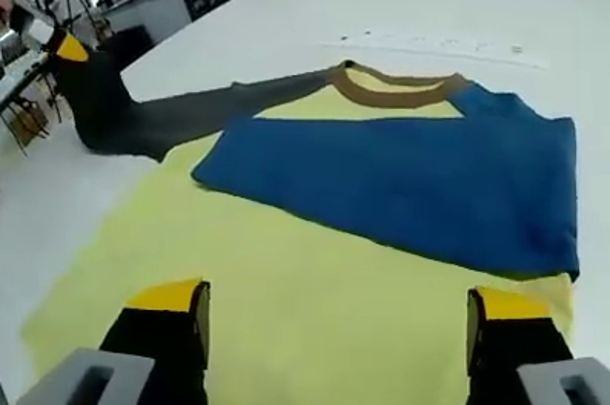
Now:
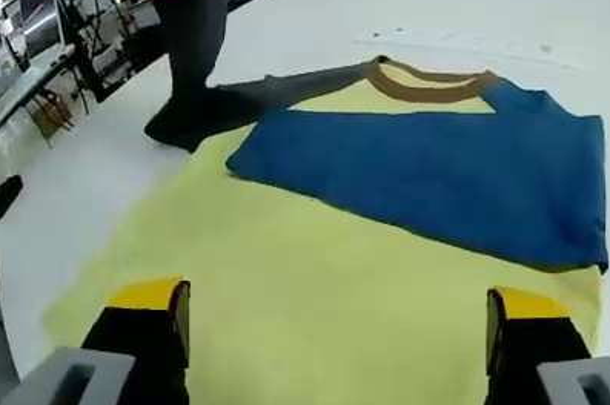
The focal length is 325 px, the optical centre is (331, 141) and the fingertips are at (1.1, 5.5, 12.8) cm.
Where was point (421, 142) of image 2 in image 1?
[387, 148]
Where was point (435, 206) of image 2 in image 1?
[401, 214]
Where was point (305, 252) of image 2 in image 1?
[271, 262]
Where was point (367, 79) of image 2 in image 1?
[333, 84]
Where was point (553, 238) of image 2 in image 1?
[522, 246]
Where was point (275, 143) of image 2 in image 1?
[241, 152]
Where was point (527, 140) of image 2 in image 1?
[495, 145]
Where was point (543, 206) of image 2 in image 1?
[511, 213]
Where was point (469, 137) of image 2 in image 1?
[436, 143]
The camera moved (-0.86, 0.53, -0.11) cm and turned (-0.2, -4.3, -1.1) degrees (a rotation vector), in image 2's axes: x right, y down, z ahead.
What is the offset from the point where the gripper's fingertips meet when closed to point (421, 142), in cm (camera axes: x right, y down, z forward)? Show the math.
Same point in image 1: (387, 148)
Lens distortion: too large to triangulate
Estimated depth ≈ 24.2 cm
Right of the camera = (x - centre x) × depth / focal length = (421 - 331) × 24.2 / 325 = 6.7 cm
Down from the camera = (y - centre y) × depth / focal length = (142 - 141) × 24.2 / 325 = 0.1 cm
Offset = (right, down, depth) - fingertips = (6.7, 0.1, 24.2) - (1.1, 5.5, 12.8) = (5.6, -5.4, 11.4) cm
Between the fingers? no
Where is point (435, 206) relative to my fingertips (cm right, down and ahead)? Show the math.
Same point in image 1: (401, 214)
Lens distortion: too large to triangulate
Estimated depth ≈ 19.6 cm
Right of the camera ≈ 6.6 cm
Down from the camera ≈ 4.1 cm
Offset = (right, down, depth) - fingertips = (6.6, 4.1, 19.6) - (1.1, 5.5, 12.8) = (5.5, -1.4, 6.8) cm
Between the fingers? no
